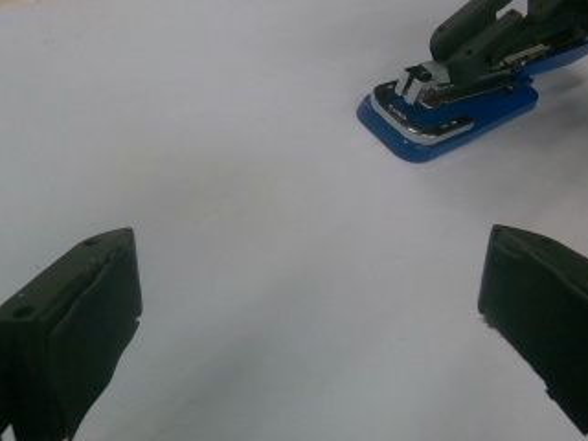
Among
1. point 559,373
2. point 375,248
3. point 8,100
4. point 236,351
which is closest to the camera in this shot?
point 559,373

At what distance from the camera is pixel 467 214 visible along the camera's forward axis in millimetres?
219

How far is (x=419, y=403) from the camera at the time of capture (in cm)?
15.3

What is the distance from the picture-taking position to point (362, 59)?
30.2cm

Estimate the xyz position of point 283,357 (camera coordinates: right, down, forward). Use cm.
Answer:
(-0.4, 5.3, 15.5)

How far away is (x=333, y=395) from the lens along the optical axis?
149mm

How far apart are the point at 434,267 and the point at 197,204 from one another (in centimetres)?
11.8

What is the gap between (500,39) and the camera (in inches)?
8.84

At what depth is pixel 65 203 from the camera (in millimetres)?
180

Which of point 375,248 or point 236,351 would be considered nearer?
point 236,351

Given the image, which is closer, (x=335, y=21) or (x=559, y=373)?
(x=559, y=373)

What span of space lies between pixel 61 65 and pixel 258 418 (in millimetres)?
239

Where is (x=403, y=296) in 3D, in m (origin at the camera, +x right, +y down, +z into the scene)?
(0.048, 0.034, 0.181)

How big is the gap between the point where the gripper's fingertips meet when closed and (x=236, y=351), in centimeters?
6.3

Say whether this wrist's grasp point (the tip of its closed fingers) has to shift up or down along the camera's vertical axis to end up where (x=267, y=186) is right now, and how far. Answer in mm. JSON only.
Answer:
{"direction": "up", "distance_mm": 25}

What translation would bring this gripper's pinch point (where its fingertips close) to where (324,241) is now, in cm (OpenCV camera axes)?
(1.1, 0.3, 7.9)

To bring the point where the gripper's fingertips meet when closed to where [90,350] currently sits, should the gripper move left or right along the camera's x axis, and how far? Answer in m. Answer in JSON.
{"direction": "left", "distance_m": 0.039}

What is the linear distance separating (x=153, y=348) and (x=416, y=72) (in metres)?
0.193

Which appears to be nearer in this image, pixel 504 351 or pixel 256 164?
pixel 504 351

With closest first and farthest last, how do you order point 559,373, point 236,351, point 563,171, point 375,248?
point 559,373, point 236,351, point 375,248, point 563,171

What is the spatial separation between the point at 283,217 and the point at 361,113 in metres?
0.098

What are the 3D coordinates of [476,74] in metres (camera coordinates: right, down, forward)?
(0.103, -0.082, 0.230)

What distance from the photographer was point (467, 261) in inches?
7.84

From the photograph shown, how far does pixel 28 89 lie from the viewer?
0.225 meters

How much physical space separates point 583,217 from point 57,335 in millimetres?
265

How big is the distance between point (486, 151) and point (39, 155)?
257 mm

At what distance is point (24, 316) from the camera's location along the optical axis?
59 millimetres
